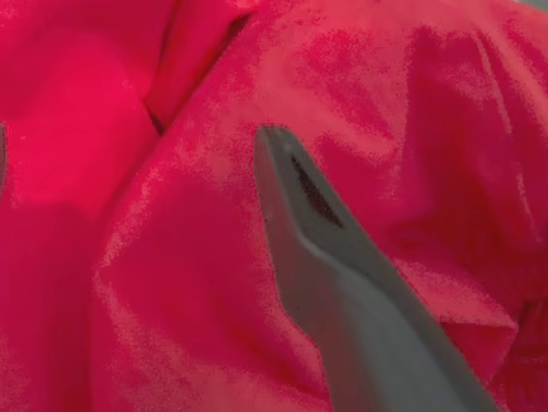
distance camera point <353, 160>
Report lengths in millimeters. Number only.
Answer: 131
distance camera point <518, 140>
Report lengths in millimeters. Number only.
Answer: 144
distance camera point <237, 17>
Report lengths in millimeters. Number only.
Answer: 143
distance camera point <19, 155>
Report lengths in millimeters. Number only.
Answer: 130
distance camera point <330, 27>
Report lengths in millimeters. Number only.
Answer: 130
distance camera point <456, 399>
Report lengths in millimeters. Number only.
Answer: 72
